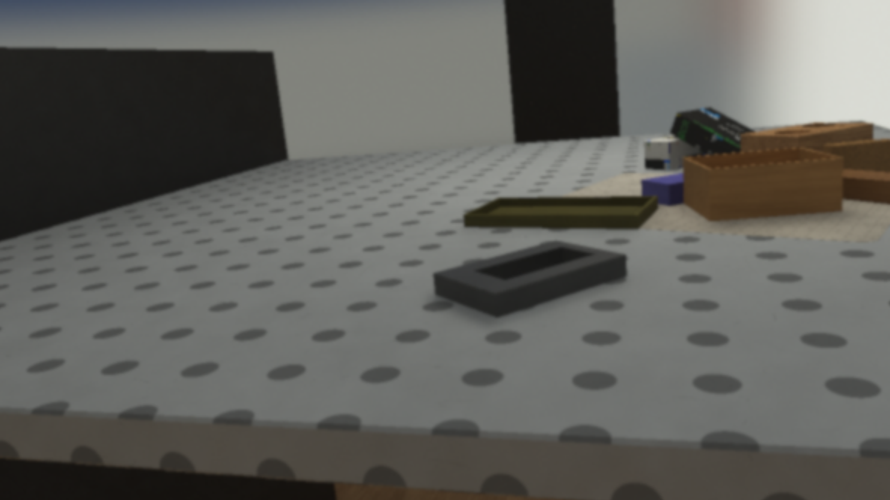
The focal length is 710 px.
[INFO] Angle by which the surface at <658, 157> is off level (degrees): 90
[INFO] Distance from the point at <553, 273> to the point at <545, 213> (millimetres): 260
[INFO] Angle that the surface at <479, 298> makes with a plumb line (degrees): 0
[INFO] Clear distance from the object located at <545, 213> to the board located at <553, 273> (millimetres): 103
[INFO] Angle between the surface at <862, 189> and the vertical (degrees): 0
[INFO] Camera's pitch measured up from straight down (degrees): 76
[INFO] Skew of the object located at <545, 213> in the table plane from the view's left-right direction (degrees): 27
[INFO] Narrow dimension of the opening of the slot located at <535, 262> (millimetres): 35
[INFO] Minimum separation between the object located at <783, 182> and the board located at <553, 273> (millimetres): 164
